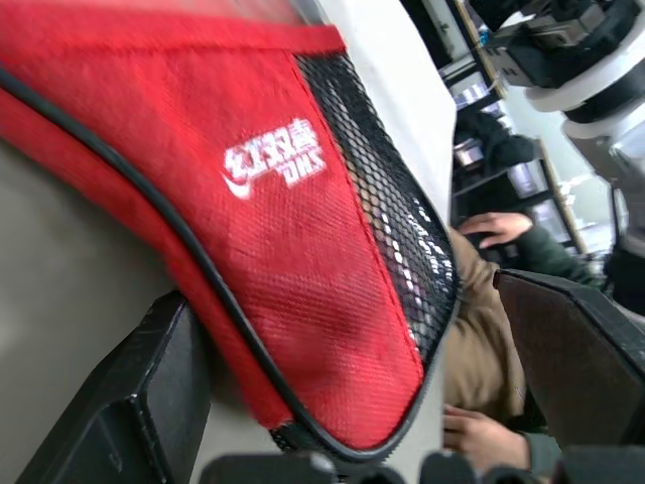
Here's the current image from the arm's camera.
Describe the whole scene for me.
A red fabric pouch with a black mesh panel and white printing fills much of the view, with dark gripper jaws on either side at the bottom. Behind it, a person in brown trousers and dark green sleeves is sitting near some shelving. Part of a white and black robot arm shows at the upper right.
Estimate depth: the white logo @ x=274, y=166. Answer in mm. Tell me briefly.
I'd estimate 105 mm.
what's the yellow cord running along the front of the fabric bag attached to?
The cord is black, not yellow; it runs along the bag's edge.
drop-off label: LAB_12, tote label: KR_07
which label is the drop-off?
LAB_12
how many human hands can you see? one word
Two
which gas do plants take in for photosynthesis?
Carbon dioxide
